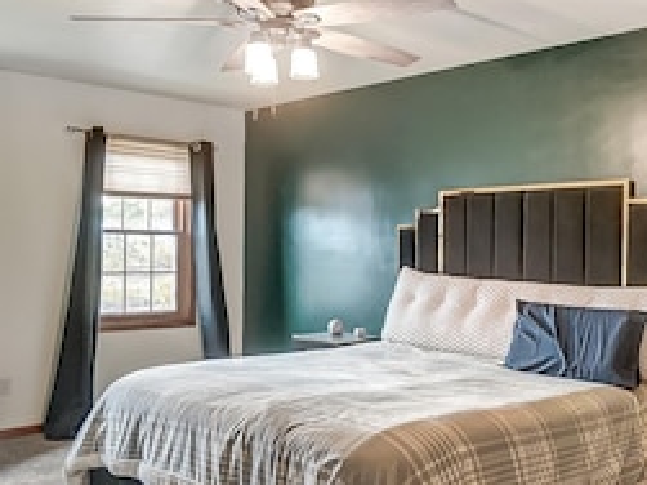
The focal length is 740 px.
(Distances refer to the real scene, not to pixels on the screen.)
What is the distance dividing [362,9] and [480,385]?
1671 millimetres

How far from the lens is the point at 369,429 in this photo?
2.42 meters

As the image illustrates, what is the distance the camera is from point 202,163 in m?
6.17

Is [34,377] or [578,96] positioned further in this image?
[34,377]

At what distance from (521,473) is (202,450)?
119 cm

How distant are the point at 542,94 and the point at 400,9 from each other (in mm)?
1940

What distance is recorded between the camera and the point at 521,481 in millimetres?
2558

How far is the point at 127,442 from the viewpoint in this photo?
10.7 ft

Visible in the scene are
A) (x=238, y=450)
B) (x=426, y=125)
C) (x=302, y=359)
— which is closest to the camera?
(x=238, y=450)

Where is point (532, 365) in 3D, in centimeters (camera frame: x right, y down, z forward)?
(106, 62, 360)

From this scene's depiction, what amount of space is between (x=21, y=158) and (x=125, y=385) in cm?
258

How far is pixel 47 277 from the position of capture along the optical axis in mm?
5513

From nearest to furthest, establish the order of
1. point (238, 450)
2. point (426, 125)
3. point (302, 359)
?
point (238, 450) → point (302, 359) → point (426, 125)

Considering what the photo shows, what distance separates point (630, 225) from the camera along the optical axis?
3.86m

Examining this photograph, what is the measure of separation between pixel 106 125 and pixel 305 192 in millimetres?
1562

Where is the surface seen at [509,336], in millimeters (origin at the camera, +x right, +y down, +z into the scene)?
(1036, 520, 3964)

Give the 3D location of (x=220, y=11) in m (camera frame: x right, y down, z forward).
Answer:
(-0.49, -1.14, 3.77)

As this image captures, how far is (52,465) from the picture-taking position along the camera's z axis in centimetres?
463

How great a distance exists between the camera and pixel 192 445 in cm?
291

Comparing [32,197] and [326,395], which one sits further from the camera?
[32,197]

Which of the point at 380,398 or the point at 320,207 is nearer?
the point at 380,398

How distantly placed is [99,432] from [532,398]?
1961 mm

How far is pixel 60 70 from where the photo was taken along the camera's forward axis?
5294 mm
